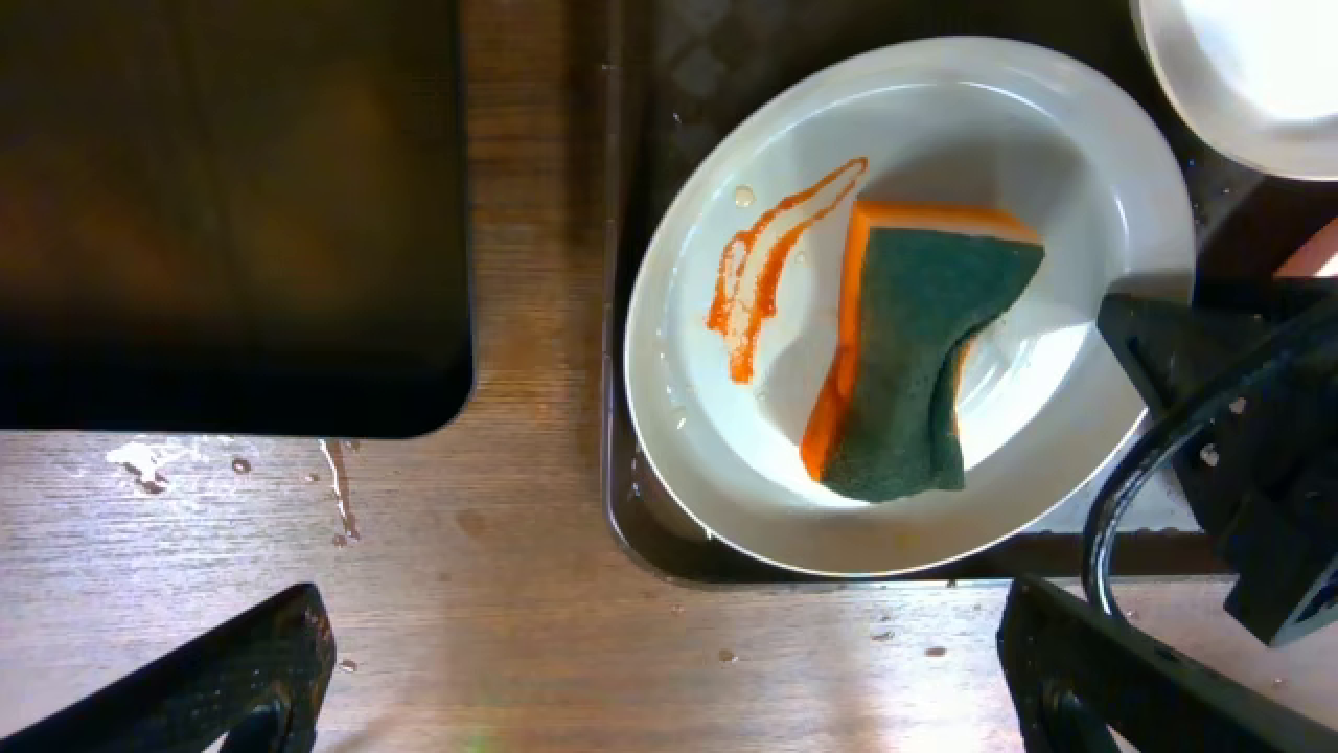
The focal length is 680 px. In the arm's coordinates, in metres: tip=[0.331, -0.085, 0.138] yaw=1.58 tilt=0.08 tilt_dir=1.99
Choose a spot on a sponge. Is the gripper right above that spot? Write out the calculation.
Sponge: at (941, 262)
Spot straight below the gripper: (638, 315)
Offset right in the picture ~ 0.090 m
Offset up in the picture ~ 0.019 m
Picture right, in the arm's axes = (cos(yaw), sin(yaw)) = (cos(1.58), sin(1.58)) = (-0.009, 1.000)
Picture up, in the arm's axes = (-sin(yaw), cos(yaw)) = (-1.000, -0.009)
Move = offset right * picture right + offset up * picture up = 0.090 * (-0.009, 1.000) + 0.019 * (-1.000, -0.009) = (-0.020, 0.090) m
Goal = tip + move = (0.331, -0.085) + (-0.020, 0.090) = (0.311, 0.005) m
Distance to move = sqrt((-0.020)**2 + 0.090**2) = 0.092 m
Lined up (within 0.02 m)? 0.092 >= 0.02, so no
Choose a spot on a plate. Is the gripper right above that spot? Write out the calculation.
Plate: at (977, 122)
Spot straight below the gripper: (638, 315)
Offset right in the picture ~ 0.108 m
Offset up in the picture ~ 0.057 m
Picture right, in the arm's axes = (cos(yaw), sin(yaw)) = (cos(1.58), sin(1.58)) = (-0.009, 1.000)
Picture up, in the arm's axes = (-sin(yaw), cos(yaw)) = (-1.000, -0.009)
Move = offset right * picture right + offset up * picture up = 0.108 * (-0.009, 1.000) + 0.057 * (-1.000, -0.009) = (-0.058, 0.107) m
Goal = tip + move = (0.331, -0.085) + (-0.058, 0.107) = (0.273, 0.022) m
Distance to move = sqrt((-0.058)**2 + 0.107**2) = 0.122 m
Lined up (within 0.02 m)? 0.122 >= 0.02, so no
